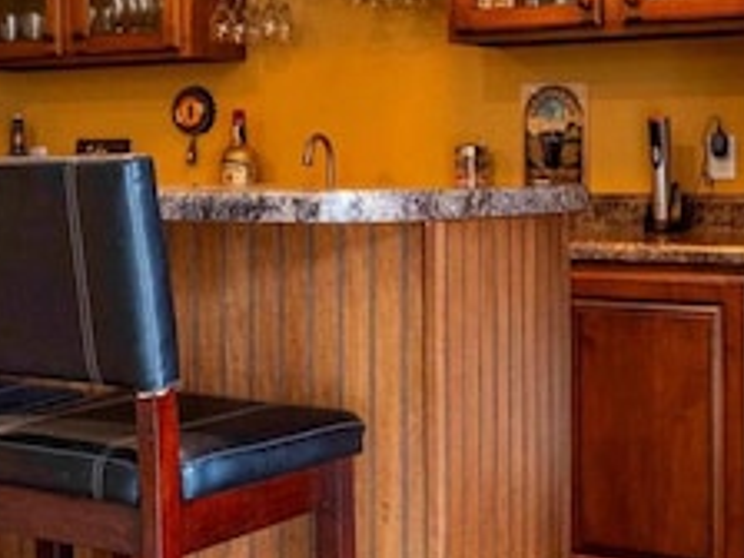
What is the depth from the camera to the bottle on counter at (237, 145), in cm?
452.7
